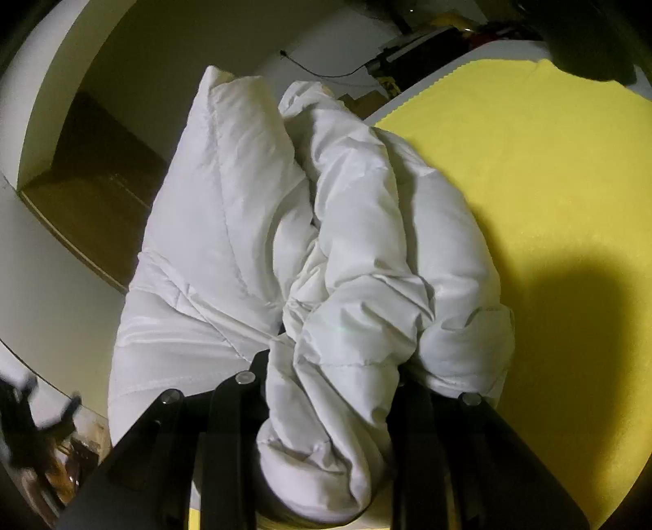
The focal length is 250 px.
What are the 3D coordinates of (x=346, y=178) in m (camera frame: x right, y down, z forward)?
(0.011, -0.042, 0.110)

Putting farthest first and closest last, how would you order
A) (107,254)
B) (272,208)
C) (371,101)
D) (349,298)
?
(371,101) → (107,254) → (272,208) → (349,298)

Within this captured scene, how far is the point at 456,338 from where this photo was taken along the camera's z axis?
76 mm

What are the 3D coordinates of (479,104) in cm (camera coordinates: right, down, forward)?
(18.7, -19.8, 20.9)

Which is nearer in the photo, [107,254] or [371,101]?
[107,254]

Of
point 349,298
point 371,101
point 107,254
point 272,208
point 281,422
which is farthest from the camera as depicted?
point 371,101

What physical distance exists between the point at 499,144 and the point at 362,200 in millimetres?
181

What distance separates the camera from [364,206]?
0.327ft

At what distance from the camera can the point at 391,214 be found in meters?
0.096

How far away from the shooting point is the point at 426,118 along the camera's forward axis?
27.4cm

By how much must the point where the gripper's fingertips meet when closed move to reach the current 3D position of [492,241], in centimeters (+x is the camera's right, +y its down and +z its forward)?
(11.5, -5.6, 1.5)

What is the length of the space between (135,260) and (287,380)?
1.149 meters

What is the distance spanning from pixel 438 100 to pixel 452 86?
4.9 cm

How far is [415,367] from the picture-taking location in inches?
3.21

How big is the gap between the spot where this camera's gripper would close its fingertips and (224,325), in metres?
0.059

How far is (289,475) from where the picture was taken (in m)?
0.048

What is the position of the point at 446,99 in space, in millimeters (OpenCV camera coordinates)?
(174, -240, 263)

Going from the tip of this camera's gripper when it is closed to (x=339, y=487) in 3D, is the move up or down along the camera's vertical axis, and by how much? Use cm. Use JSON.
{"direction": "down", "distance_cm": 1.9}

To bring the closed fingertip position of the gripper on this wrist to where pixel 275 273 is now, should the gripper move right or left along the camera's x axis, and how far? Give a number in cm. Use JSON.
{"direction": "left", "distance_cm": 2.4}

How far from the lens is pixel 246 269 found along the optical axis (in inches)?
4.81

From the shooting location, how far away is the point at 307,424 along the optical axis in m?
0.062

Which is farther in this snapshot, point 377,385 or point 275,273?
point 275,273

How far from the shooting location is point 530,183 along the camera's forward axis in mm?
131

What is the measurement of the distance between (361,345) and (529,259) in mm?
128

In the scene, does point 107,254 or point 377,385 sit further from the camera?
point 107,254

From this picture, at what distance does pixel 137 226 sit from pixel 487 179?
132.9 cm

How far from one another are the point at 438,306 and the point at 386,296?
0.067ft
